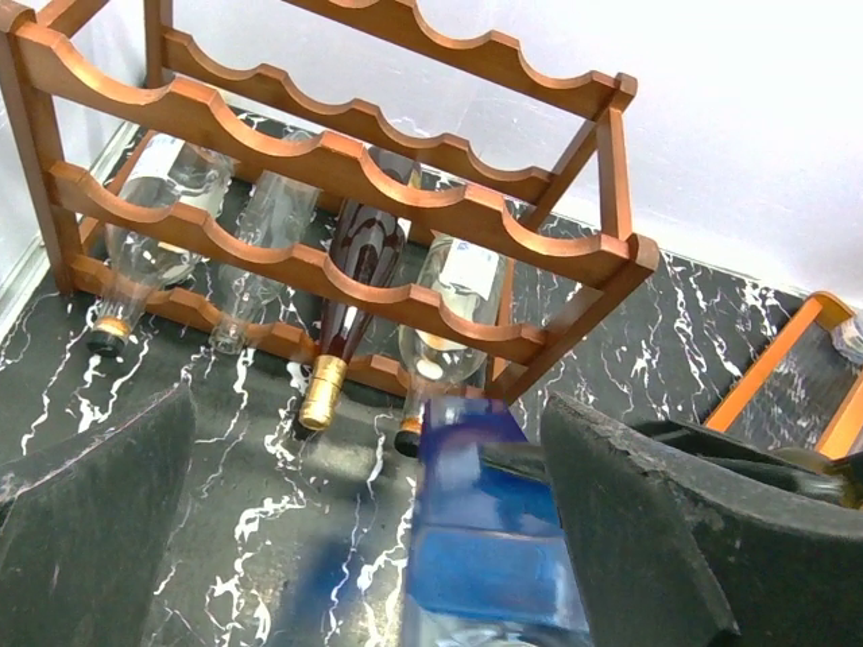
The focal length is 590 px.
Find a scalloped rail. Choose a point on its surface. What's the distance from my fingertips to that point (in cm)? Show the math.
Where the fingertips would meet: at (364, 398), depth: about 14.9 cm
Scalloped rail: at (263, 84), depth: about 56.2 cm
Forward = object depth - fingertip depth = 56.2 - 14.9 = 41.3 cm
Right of the fingertips: about -10.4 cm
Down from the fingertips: about -25.5 cm
Distance = sqrt(forward^2 + right^2 + down^2) = sqrt(41.3^2 + (-10.4)^2 + (-25.5)^2) = 49.6 cm
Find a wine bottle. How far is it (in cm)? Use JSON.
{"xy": [370, 236], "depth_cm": 58.8}
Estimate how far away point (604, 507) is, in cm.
10.9
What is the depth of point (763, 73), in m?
0.644
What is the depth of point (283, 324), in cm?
54.1
